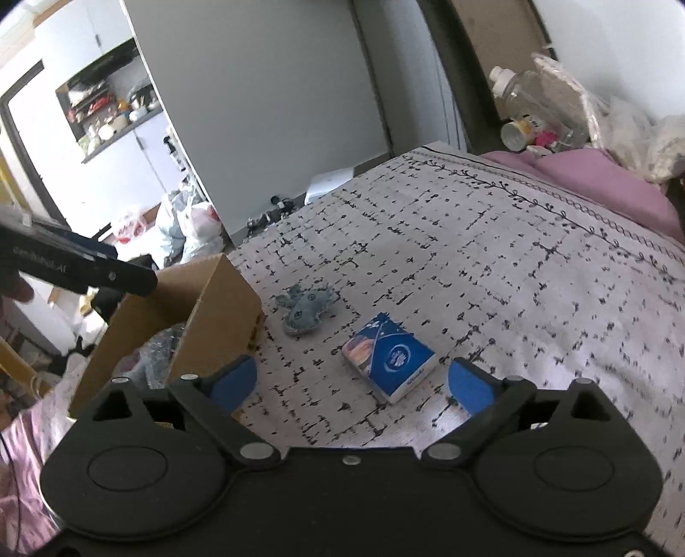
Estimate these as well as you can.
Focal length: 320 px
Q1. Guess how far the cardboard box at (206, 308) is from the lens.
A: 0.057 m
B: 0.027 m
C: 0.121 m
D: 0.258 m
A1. D

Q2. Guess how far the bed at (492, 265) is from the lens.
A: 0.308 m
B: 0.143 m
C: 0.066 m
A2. A

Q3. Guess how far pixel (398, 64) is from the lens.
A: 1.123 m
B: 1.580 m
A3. A

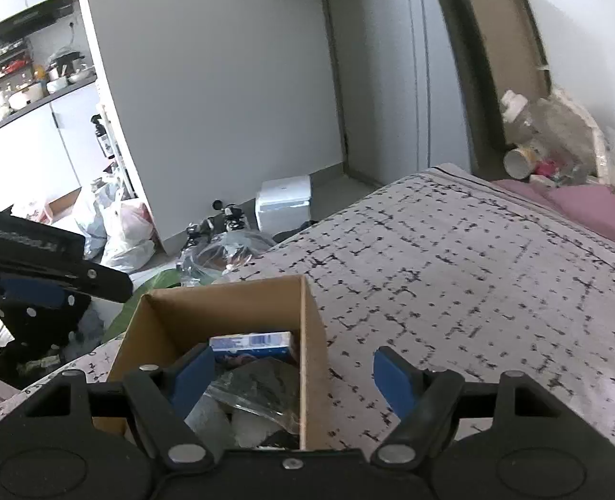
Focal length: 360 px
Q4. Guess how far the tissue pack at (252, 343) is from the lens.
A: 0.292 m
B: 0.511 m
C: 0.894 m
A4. A

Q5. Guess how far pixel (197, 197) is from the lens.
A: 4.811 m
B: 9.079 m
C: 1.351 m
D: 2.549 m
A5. C

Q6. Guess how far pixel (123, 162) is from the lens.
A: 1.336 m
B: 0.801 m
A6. A

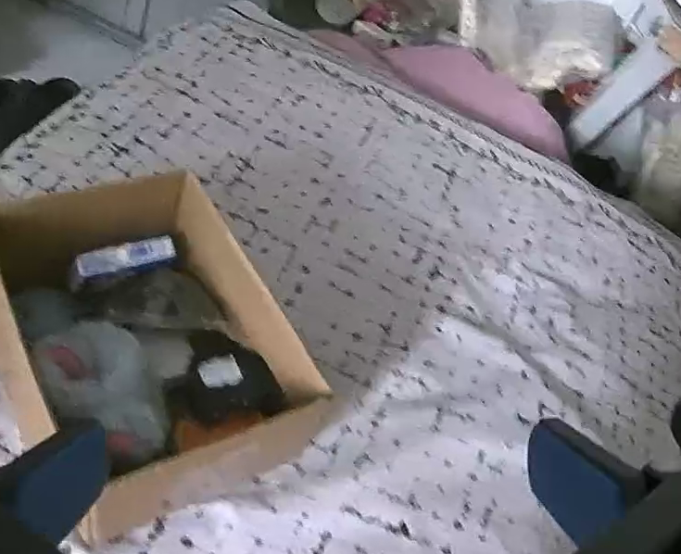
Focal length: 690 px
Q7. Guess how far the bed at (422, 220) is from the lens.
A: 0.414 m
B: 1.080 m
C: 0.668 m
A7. C

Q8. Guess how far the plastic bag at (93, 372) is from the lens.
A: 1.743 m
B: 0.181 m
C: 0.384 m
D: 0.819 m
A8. C

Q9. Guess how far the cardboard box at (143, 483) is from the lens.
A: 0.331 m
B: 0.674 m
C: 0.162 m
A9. A

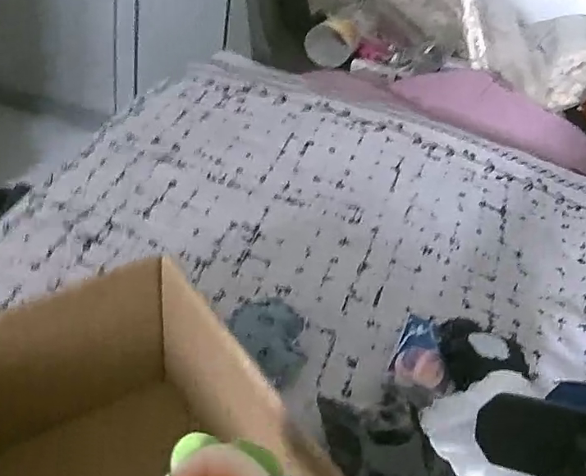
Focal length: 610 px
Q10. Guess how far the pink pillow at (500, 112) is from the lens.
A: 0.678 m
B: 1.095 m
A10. A

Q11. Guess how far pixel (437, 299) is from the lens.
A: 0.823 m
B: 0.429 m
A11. B

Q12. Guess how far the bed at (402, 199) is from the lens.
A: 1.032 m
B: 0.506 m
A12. B

